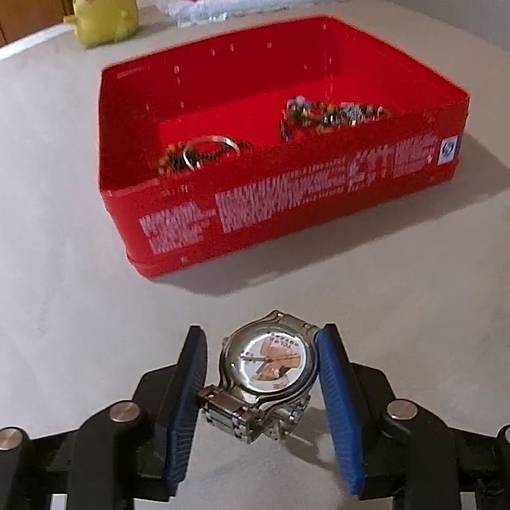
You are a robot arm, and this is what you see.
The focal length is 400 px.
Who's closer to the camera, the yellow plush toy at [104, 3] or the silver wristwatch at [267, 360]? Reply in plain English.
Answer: From the camera's viewpoint, the closer of the yellow plush toy at [104, 3] and the silver wristwatch at [267, 360] is the silver wristwatch.
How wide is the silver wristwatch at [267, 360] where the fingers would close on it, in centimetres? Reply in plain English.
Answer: The estimated width of the silver wristwatch at [267, 360] is 2.9 centimetres.
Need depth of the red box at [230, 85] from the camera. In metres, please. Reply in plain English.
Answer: The z-distance from the camera to the red box at [230, 85] is 0.402 metres.
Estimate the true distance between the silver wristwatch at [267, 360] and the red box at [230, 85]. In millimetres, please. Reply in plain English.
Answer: The straight-line distance between the silver wristwatch at [267, 360] and the red box at [230, 85] is 349 millimetres.
